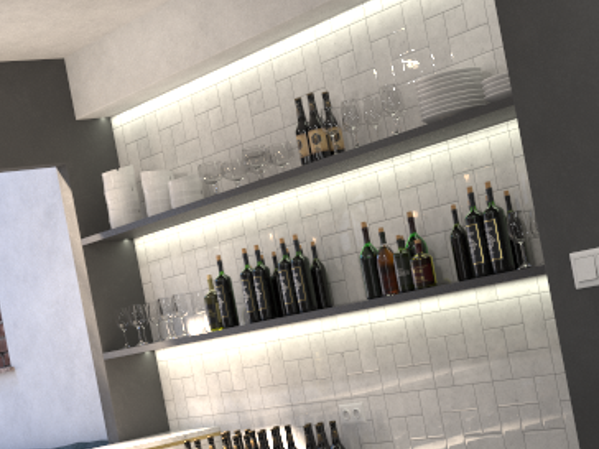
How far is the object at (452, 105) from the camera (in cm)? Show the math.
Opposite edges: (420, 109), (484, 98)
True size ≈ 22.7 cm
Apparent size = √((484 − 420)² + (109 − 98)²) = 65 px
Focal length ≈ 1460 px
Depth = focal length × true size ÷ apparent size = 1460 × 22.7 ÷ 65 = 509.9 cm
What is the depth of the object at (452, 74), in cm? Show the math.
Opposite edges: (415, 79), (483, 76)
True size ≈ 23.9 cm
Apparent size = √((483 − 415)² + (79 − 76)²) = 68 px
Depth = focal length × true size ÷ apparent size = 1460 × 23.9 ÷ 68 = 513.1 cm
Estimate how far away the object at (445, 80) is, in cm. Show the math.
Opposite edges: (415, 82), (482, 82)
True size ≈ 23.6 cm
Apparent size = 482 − 415 = 67 px
Depth = focal length × true size ÷ apparent size = 1460 × 23.6 ÷ 67 = 514.3 cm
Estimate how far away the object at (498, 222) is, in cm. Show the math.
Opposite edges: (488, 181), (504, 272)
True size ≈ 31.4 cm
Apparent size = √((504 − 488)² + (272 − 181)²) = 92 px
Depth = focal length × true size ÷ apparent size = 1460 × 31.4 ÷ 92 = 498.3 cm
